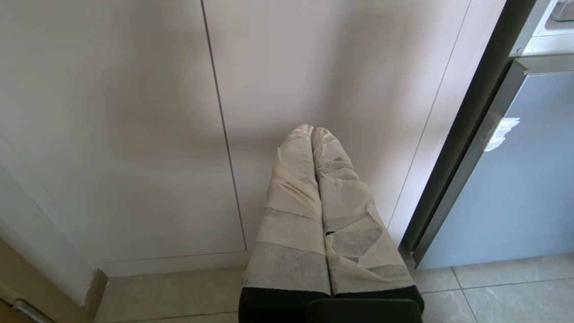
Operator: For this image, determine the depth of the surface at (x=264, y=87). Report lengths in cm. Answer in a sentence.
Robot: The surface at (x=264, y=87) appears at a camera distance of 66.6 cm.
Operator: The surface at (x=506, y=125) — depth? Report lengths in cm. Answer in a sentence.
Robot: In this image, the depth of the surface at (x=506, y=125) is roughly 70.5 cm.
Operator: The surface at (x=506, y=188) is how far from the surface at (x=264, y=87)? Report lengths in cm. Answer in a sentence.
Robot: In the real scene, the surface at (x=264, y=87) and the surface at (x=506, y=188) are separated by 67.9 cm, point to point.
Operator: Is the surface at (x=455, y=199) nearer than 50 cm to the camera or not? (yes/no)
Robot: no
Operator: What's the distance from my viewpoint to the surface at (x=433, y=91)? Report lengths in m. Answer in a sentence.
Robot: Along the camera's viewing axis, the surface at (x=433, y=91) is 0.720 m out.
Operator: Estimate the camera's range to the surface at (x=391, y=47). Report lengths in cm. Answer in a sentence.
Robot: The z-distance from the camera to the surface at (x=391, y=47) is 63.0 cm.
